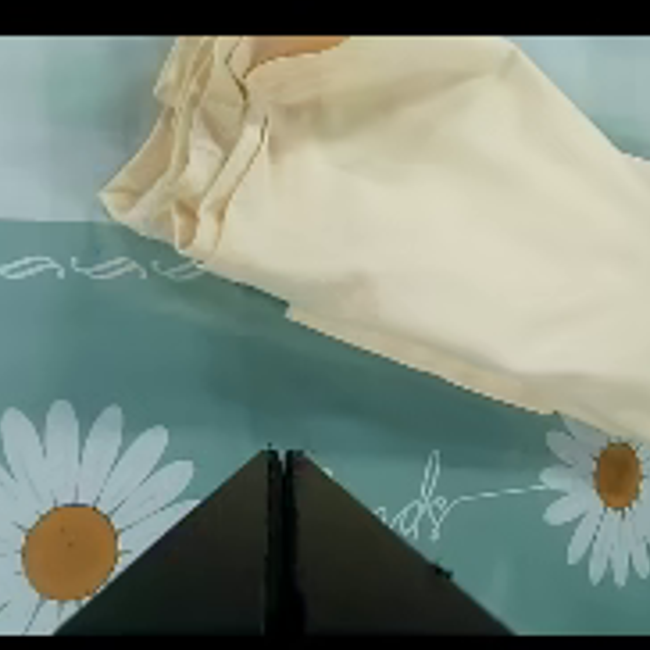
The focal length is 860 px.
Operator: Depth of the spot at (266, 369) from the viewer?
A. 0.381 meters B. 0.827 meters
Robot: A
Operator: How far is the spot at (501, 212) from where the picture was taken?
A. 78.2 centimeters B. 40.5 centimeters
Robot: B
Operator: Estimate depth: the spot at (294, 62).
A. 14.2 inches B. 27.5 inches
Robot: A
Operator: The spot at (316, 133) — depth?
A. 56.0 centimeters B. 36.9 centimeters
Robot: B
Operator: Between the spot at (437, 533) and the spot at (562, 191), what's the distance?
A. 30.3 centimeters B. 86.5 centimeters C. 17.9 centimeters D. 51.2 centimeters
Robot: C
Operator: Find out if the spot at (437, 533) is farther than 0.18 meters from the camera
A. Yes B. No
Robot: A
